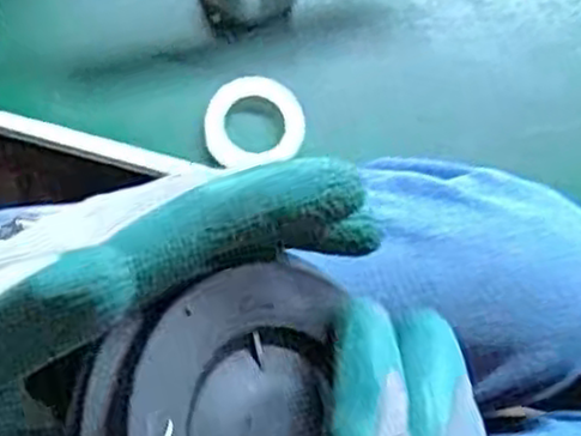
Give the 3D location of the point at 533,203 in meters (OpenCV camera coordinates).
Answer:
(0.107, -0.007, 0.403)

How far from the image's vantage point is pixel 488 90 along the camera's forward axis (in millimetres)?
551

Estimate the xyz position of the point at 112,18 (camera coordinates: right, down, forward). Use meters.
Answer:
(-0.112, -0.124, 0.524)

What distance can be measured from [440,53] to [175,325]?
354 mm

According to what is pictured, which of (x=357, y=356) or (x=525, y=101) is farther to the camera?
(x=525, y=101)

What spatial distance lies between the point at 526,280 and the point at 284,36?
0.231 m

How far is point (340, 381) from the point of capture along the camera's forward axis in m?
0.262

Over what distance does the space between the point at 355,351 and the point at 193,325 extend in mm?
52

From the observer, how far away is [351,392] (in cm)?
25.8

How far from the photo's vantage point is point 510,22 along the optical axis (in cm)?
55.7

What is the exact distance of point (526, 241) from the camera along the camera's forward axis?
1.268ft

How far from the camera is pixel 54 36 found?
520mm

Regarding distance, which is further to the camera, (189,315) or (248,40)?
(248,40)

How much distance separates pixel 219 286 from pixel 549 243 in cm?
18.8

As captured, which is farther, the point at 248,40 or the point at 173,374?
the point at 248,40

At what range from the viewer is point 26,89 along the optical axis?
1.688 ft

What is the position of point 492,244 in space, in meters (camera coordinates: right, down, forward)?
(0.086, 0.011, 0.385)

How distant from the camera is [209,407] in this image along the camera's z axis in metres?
0.249

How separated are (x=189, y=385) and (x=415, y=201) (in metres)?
0.189

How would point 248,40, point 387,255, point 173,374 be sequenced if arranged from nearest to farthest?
point 173,374 < point 387,255 < point 248,40

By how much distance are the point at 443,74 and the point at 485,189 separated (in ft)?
0.507

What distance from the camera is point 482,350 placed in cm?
38.1

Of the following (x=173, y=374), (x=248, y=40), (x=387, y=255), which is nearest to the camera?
(x=173, y=374)
